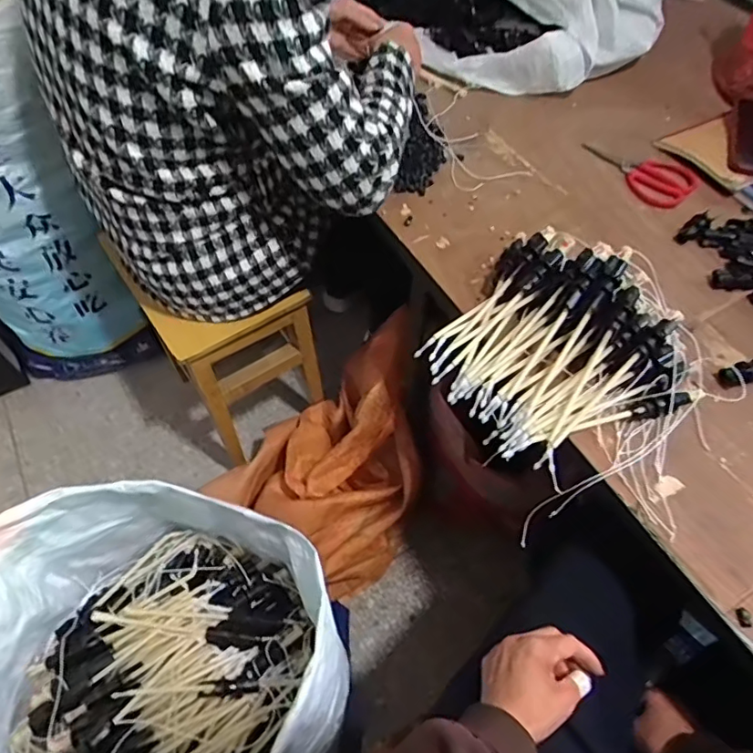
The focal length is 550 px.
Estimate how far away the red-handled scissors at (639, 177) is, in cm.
78.0
